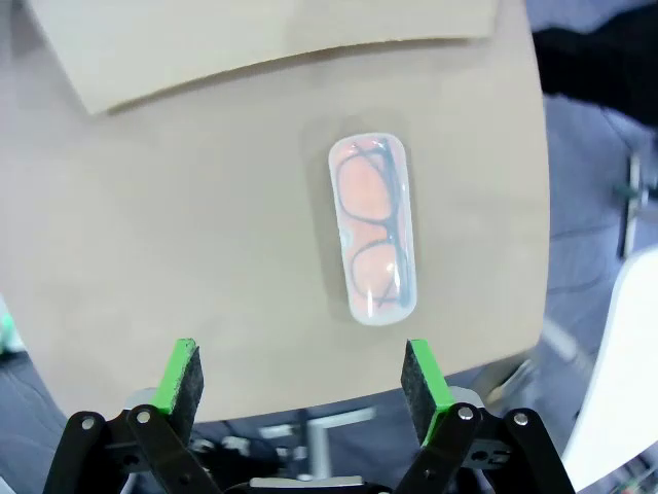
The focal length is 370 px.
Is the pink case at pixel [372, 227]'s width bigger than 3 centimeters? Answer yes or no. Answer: yes
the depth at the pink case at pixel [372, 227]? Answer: around 319 millimeters
